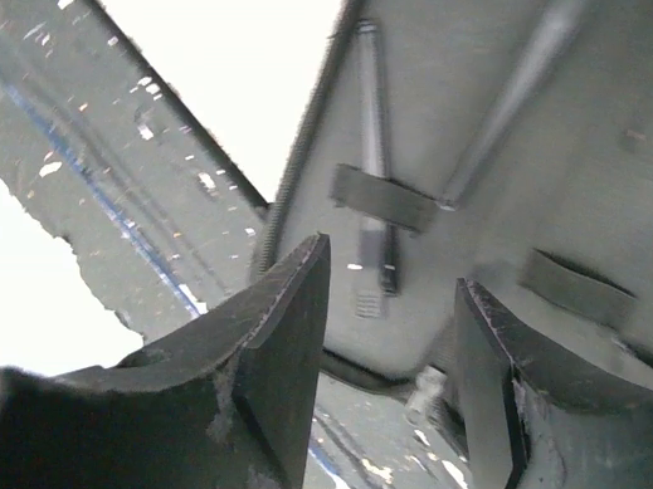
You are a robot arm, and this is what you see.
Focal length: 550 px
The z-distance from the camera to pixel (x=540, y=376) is seventy-seven millimetres.
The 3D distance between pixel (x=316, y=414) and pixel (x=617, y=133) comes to one hundred eighty-eight millimetres.
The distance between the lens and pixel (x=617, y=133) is one hundred eighty-two millimetres.
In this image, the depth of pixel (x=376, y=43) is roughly two hundred seventeen millimetres.
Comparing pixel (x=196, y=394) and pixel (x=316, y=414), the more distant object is pixel (x=316, y=414).
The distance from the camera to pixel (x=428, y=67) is two hundred twelve millimetres.
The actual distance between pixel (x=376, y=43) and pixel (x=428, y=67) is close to twenty-four millimetres.
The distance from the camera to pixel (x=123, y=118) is two hundred sixty-nine millimetres.
